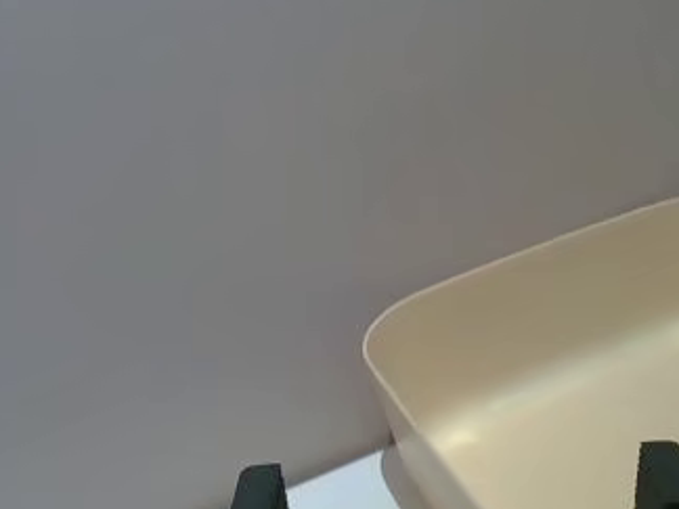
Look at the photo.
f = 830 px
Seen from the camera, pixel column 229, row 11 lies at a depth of 345 millimetres.
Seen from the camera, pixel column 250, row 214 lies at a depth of 375 millimetres.
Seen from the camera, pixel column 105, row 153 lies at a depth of 345 millimetres.
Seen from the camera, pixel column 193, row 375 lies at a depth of 388 millimetres.
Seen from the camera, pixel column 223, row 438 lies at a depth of 404 millimetres.
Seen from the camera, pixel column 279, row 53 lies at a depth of 358 millimetres.
